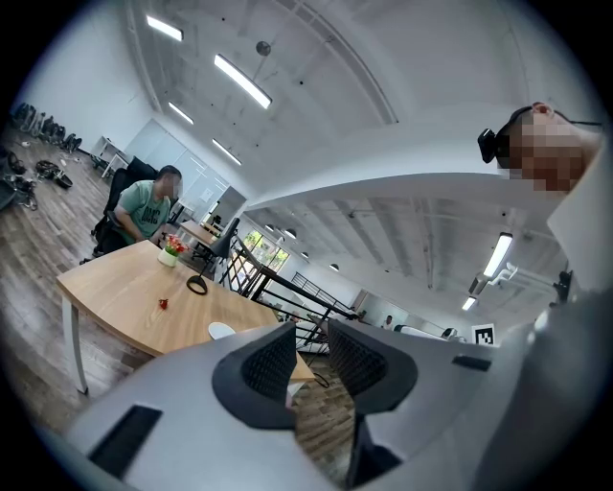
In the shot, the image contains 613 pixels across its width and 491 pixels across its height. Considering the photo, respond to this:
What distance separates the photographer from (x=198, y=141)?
376.0cm

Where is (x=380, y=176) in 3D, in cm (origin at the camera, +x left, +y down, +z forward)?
(-56.6, -55.1, 99.8)

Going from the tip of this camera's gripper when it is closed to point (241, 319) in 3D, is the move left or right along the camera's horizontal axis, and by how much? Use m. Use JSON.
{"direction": "left", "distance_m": 0.428}

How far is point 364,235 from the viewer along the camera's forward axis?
492.1 cm

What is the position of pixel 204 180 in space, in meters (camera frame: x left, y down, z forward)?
(3.767, -2.421, 4.325)

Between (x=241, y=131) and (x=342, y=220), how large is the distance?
4.521 metres

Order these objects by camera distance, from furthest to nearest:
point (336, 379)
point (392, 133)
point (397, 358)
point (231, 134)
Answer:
point (231, 134) > point (336, 379) > point (392, 133) > point (397, 358)

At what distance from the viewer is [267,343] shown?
0.071 metres

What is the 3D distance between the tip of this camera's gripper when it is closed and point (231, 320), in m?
0.853

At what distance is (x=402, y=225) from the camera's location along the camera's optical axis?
3241mm

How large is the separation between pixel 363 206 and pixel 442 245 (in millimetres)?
2160

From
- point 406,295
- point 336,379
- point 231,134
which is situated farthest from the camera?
point 406,295

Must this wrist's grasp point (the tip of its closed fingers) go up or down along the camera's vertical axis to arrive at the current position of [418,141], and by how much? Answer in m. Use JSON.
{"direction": "up", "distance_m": 1.044}

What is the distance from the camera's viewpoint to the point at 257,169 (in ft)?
17.351

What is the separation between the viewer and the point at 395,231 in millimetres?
3644

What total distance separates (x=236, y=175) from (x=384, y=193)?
571.5cm

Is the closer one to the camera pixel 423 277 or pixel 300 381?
pixel 300 381

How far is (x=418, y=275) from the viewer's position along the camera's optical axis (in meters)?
4.660

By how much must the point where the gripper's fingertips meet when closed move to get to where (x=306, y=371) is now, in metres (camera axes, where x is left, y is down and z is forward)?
(0.021, 0.655, 0.565)

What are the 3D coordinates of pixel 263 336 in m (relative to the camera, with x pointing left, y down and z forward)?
(0.027, 0.055, 0.079)

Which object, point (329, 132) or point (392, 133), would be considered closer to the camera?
point (392, 133)

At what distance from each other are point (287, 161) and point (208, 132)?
11.903 ft

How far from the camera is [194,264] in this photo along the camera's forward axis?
2647 millimetres

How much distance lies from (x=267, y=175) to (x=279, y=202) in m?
3.260

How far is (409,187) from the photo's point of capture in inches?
35.12

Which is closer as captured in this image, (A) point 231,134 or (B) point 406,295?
(A) point 231,134

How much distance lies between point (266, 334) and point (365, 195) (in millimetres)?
1427
